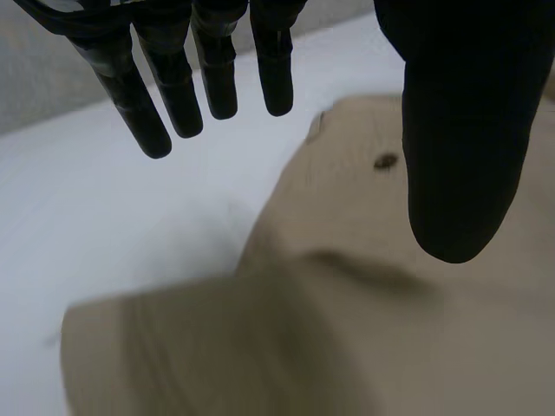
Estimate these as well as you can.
Estimate how far from the lens the point at (318, 182) is. (in mm) Format: JSON

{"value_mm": 304}

How far away from the viewer does the point at (497, 344) sit in mm? Format: JSON

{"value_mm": 171}

Distance from the point at (26, 32) to the point at (99, 270) in mm? Format: JSON

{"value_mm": 543}

